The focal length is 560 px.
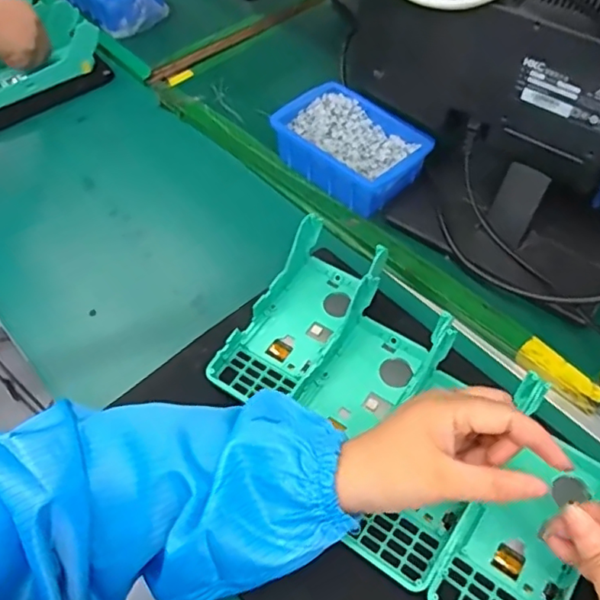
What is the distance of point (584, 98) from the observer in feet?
1.36

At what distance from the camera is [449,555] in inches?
14.47

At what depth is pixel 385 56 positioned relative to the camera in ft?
1.72

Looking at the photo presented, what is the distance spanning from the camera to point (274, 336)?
1.583ft

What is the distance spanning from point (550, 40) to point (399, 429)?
1.019ft

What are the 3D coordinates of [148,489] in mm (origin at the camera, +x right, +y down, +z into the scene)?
(-94, 118, 353)

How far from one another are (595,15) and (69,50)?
61.5 centimetres

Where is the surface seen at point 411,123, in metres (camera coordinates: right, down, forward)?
(0.112, -0.177, 0.555)

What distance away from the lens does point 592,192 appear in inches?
18.53

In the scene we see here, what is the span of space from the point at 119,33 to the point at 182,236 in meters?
0.29

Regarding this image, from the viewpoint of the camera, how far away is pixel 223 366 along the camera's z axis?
0.47 meters

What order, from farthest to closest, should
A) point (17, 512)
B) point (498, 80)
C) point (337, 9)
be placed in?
point (337, 9) → point (498, 80) → point (17, 512)

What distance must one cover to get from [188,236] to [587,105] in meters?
0.59

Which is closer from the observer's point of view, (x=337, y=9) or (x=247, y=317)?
(x=247, y=317)

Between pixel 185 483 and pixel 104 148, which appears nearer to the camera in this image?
pixel 185 483

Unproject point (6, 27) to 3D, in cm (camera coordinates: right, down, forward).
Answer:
(-32.6, -30.4, 62.8)

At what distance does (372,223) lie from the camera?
1.812 feet

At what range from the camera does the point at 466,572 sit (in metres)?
0.37

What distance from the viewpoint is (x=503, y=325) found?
47.8 cm

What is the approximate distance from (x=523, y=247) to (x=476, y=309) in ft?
0.26

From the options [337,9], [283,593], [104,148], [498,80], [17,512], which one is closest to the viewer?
[17,512]

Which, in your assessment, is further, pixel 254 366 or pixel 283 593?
pixel 254 366

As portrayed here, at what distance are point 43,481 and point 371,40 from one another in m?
0.47
